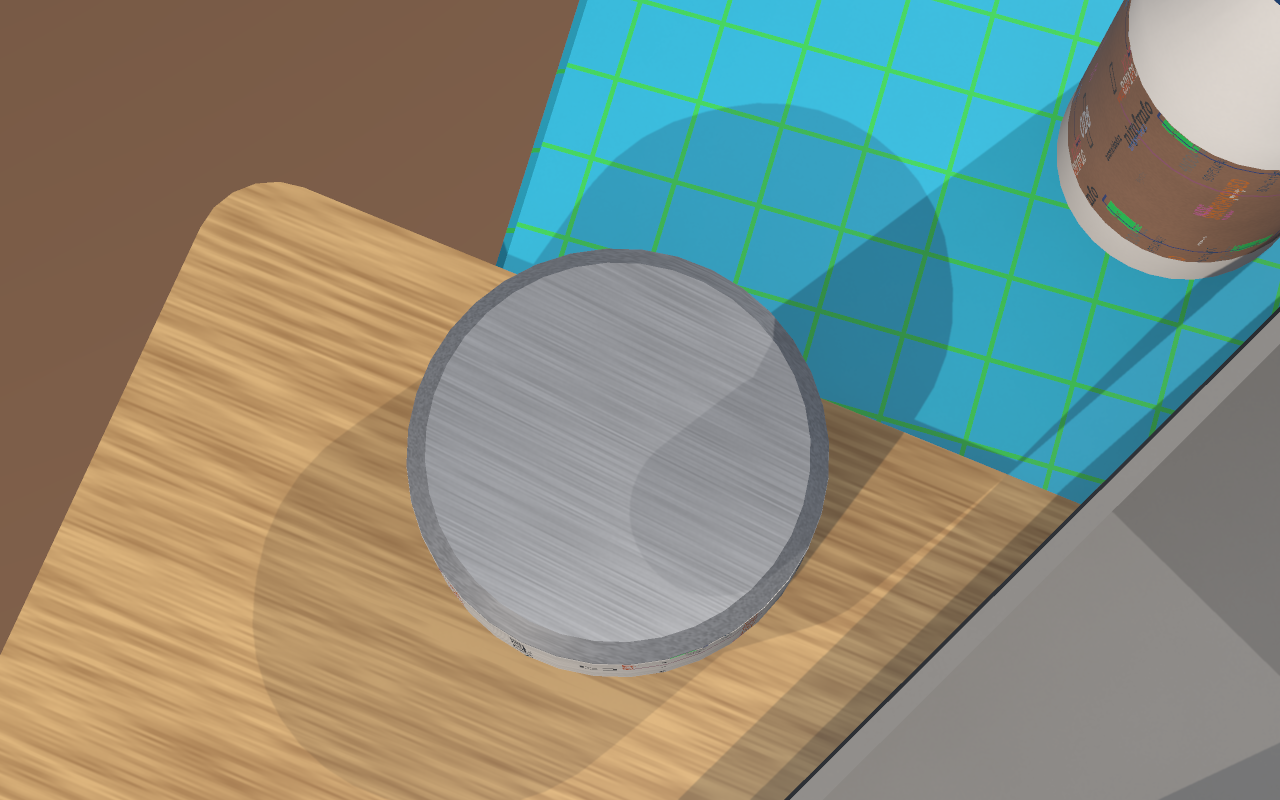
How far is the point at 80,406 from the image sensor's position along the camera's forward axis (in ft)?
4.46

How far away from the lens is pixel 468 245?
1.38 metres

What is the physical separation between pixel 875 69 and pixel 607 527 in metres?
0.13

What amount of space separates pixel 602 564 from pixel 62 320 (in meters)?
0.92

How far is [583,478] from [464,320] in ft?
0.14

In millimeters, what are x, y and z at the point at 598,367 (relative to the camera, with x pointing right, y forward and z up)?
(-8, 512, 7)

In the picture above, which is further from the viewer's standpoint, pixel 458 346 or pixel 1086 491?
pixel 1086 491

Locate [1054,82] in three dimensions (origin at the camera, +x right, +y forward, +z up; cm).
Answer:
(9.2, 56.4, 7.0)

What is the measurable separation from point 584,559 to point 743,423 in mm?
42

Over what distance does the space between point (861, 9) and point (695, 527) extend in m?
0.13

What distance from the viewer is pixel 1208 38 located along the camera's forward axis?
0.45 meters

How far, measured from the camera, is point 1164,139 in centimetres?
48.4

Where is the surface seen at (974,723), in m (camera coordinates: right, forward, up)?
(0.069, 0.530, -0.067)

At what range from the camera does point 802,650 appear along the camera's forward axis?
536 mm

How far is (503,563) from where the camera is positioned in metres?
0.50

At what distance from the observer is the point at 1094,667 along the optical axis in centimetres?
53.3

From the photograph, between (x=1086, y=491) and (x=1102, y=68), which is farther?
(x=1086, y=491)

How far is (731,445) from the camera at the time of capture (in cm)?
50.9

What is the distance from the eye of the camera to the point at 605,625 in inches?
19.76

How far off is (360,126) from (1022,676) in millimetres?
912

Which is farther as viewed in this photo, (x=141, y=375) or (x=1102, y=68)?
(x=141, y=375)
